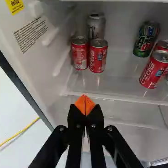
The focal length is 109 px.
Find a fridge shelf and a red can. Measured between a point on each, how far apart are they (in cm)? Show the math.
Fridge shelf: at (126, 89), depth ≈ 53.0 cm
Red can: at (156, 69), depth ≈ 27.8 cm
Offset in the image plane ≈ 6.7 cm
Depth offset = 53.0 - 27.8 = 25.2 cm
Total distance = sqrt(offset in the image plane^2 + depth offset^2) = sqrt(6.7^2 + 25.2^2) = 26.1 cm
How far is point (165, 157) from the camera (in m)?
0.424
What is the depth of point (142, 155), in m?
0.529
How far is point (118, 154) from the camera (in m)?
0.102
